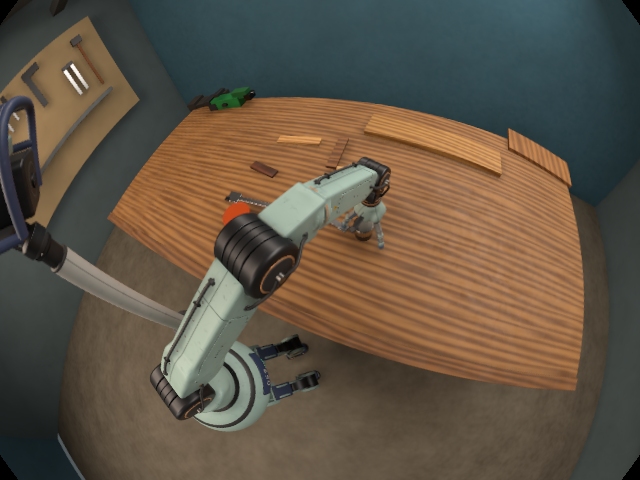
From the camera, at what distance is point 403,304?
0.646 m

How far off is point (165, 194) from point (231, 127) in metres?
0.554

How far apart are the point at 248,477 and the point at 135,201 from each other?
2.040m

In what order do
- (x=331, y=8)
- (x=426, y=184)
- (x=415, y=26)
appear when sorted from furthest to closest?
(x=331, y=8), (x=415, y=26), (x=426, y=184)

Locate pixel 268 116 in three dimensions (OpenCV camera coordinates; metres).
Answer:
(-0.299, -0.718, 1.198)

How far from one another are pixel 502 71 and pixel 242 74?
2.613 meters

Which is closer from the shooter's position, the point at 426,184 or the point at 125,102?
the point at 426,184

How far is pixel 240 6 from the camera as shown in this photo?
128.9 centimetres

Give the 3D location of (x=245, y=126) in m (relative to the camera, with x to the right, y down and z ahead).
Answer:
(-0.432, -0.659, 1.191)

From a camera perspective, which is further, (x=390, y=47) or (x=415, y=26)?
(x=390, y=47)

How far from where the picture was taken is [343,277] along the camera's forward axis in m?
0.715

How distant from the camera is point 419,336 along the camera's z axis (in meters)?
0.595

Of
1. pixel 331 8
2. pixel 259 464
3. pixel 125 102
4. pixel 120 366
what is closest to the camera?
pixel 259 464

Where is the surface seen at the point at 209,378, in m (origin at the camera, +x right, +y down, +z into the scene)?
(-0.218, 0.273, 0.365)

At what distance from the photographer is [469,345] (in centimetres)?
54.9

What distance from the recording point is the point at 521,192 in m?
0.736

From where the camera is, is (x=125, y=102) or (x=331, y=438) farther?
(x=125, y=102)

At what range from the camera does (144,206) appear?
105.8 centimetres

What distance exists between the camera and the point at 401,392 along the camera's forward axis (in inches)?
46.15

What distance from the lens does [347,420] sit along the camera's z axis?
114.2cm

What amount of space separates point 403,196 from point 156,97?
352.7 cm

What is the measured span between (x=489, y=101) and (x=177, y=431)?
3.796 meters

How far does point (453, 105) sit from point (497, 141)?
1047 millimetres
